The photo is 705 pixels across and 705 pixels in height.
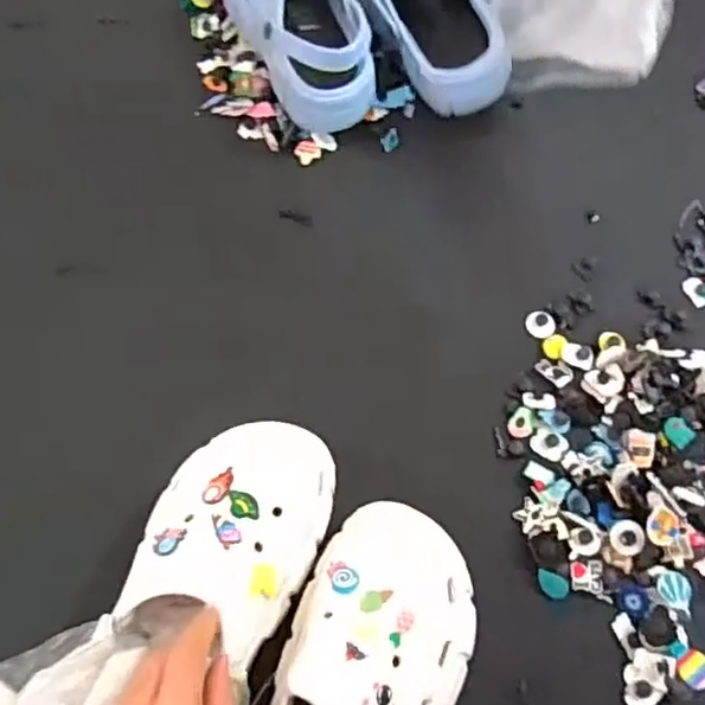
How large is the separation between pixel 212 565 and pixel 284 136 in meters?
0.43

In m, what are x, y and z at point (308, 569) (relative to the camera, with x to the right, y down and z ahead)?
(-0.030, 0.154, 0.525)

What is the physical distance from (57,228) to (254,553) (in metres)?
0.42

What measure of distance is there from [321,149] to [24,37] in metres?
0.38

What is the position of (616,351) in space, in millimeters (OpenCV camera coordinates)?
(226, -1, 613)

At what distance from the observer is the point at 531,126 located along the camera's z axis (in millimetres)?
716

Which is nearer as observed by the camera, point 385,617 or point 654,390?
point 385,617

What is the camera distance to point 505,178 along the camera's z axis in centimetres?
70.4

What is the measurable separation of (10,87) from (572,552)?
0.72 metres

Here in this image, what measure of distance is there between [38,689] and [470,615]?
0.903 feet

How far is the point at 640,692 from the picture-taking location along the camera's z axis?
0.51 meters

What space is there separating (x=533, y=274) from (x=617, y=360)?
0.368 ft

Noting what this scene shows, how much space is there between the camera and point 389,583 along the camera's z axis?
0.47 meters

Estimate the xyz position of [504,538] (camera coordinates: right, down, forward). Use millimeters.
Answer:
(119, 145, 568)

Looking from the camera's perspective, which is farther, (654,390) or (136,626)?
(654,390)

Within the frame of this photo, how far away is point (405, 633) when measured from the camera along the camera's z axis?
0.47 m

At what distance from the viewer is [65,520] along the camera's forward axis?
655 mm

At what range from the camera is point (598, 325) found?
63.4cm

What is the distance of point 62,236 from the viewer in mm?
727

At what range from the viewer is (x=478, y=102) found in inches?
27.13
